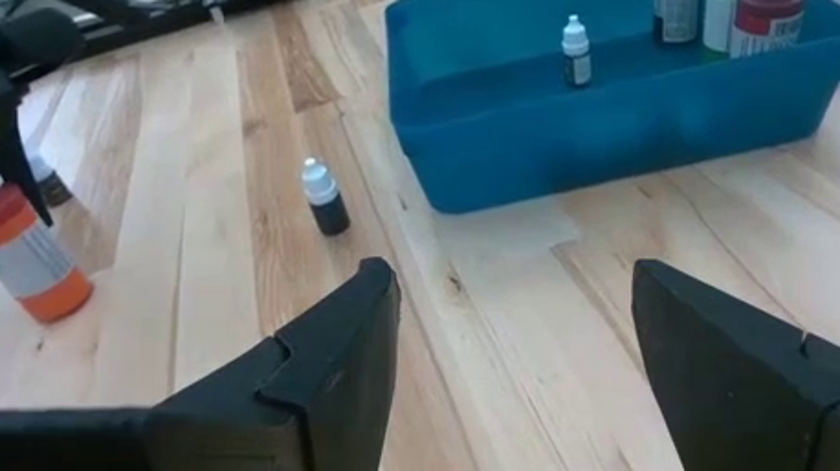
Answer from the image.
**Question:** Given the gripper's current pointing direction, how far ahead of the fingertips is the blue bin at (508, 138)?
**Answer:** The blue bin at (508, 138): 20.3 cm.

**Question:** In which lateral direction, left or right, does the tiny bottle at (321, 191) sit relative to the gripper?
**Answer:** Easy: left.

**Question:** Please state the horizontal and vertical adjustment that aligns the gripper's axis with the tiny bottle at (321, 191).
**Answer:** The gripper should go 8.9 cm to the left and 6.9 cm down.

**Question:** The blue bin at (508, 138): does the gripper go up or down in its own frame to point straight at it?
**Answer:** In the gripper's own frame, the vertical direction toward the blue bin at (508, 138) is down.

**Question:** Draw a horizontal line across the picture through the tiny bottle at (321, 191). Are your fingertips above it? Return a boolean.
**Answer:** False.

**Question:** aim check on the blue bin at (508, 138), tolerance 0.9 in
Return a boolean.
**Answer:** False

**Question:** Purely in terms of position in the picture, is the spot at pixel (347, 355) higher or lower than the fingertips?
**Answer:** In the picture, the spot at pixel (347, 355) appears lower than the fingertips.

